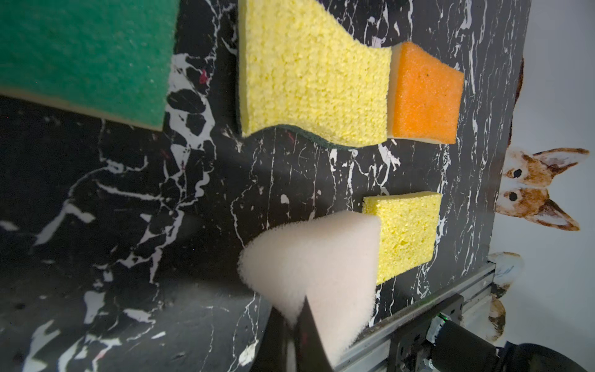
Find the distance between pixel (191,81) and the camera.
~10.4 centimetres
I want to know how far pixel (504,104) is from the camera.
~36.5 centimetres
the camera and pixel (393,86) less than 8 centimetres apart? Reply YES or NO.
NO
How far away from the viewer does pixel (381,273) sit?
~19.3 centimetres
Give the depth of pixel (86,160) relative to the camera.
~8.8 centimetres
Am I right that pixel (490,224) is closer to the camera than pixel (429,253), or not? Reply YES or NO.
NO
